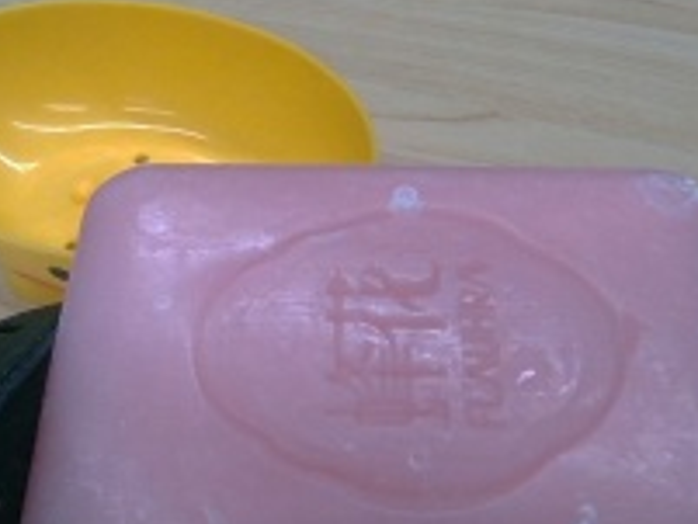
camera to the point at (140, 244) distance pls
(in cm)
Roughly 8.3 cm.
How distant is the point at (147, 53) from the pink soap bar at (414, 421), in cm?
I'd say 15.5 cm.
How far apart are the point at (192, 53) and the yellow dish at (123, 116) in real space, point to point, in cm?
Looks like 2.7 cm.
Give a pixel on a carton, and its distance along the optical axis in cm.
I don't see a carton.
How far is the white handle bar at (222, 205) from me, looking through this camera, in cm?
I'd need a view that shows the white handle bar, and this one doesn't.
